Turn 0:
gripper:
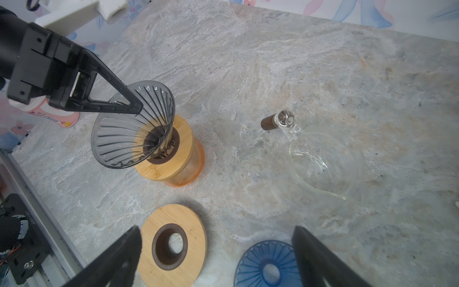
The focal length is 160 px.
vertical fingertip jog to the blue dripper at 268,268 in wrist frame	down: 17.8 centimeters
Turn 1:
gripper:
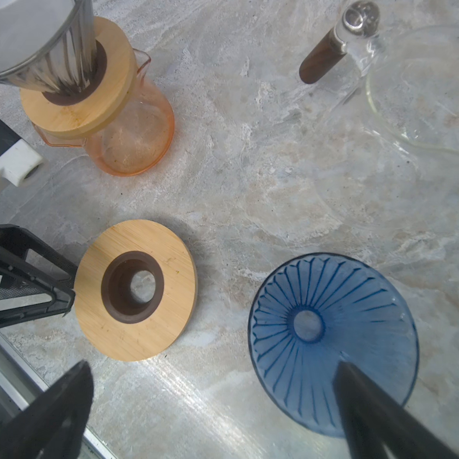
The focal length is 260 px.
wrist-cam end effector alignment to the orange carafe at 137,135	left: 8.5 centimeters, up: 4.5 centimeters
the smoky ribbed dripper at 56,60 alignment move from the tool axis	left: 9.1 centimeters, up: 10.3 centimeters
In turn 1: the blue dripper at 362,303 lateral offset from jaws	right: 10.1 centimeters
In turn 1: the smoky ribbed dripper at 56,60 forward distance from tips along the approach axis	11.8 centimeters
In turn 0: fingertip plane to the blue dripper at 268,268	7.3 centimeters
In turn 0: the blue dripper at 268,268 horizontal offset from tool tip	right: 7.9 centimeters
